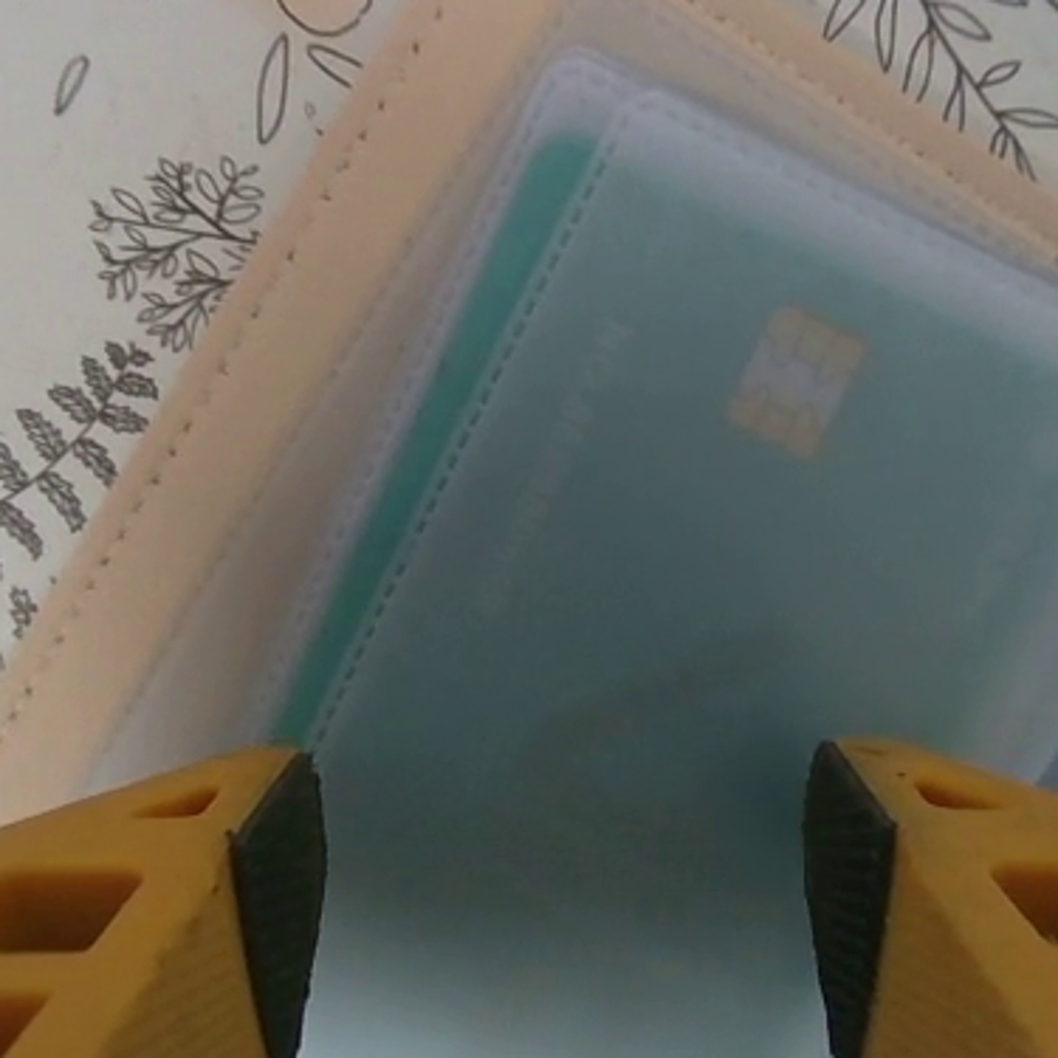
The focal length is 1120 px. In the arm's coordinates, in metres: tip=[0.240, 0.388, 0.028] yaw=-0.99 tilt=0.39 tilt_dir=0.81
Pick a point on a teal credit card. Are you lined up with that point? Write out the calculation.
Teal credit card: at (839, 543)
Spot straight below the gripper: (576, 747)
Error right in the picture ≈ 0.024 m
Error up in the picture ≈ 0.020 m
Picture right, in the arm's axes = (cos(yaw), sin(yaw)) = (cos(-0.99), sin(-0.99)) = (0.549, -0.836)
Picture up, in the arm's axes = (-sin(yaw), cos(yaw)) = (0.836, 0.549)
Move = error right * picture right + error up * picture up = 0.024 * (0.549, -0.836) + 0.020 * (0.836, 0.549) = (0.030, -0.009) m
Target = tip + move = (0.240, 0.388) + (0.030, -0.009) = (0.270, 0.379) m
Distance to move = sqrt(0.030^2 + (-0.009)^2) = 0.031 m
Lined up (within 0.02 m)? 0.031 >= 0.02, so no
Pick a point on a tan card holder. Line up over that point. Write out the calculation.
Tan card holder: at (500, 204)
Spot straight below the gripper: (576, 747)
Error right in the picture ≈ -0.006 m
Error up in the picture ≈ 0.051 m
Picture right, in the arm's axes = (cos(yaw), sin(yaw)) = (cos(-0.99), sin(-0.99)) = (0.549, -0.836)
Picture up, in the arm's axes = (-sin(yaw), cos(yaw)) = (0.836, 0.549)
Move = error right * picture right + error up * picture up = -0.006 * (0.549, -0.836) + 0.051 * (0.836, 0.549) = (0.039, 0.033) m
Target = tip + move = (0.240, 0.388) + (0.039, 0.033) = (0.279, 0.421) m
Distance to move = sqrt(0.039^2 + 0.033^2) = 0.051 m
Already lined up (within 0.02 m)? 0.051 >= 0.02, so no
